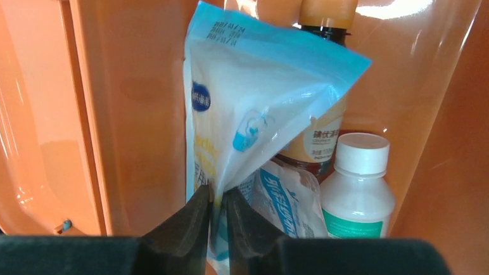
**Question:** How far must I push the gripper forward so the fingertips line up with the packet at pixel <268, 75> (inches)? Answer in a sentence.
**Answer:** The approach depth from the fingertips to the packet at pixel <268, 75> is about 0.6 in.

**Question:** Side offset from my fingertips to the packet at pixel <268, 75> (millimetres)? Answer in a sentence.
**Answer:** Centering the tool tip on the packet at pixel <268, 75> calls for a sideways translation of 21 mm to the right.

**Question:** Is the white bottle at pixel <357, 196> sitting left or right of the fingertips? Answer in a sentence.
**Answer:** With the gripper as reference, the white bottle at pixel <357, 196> sits to the right.

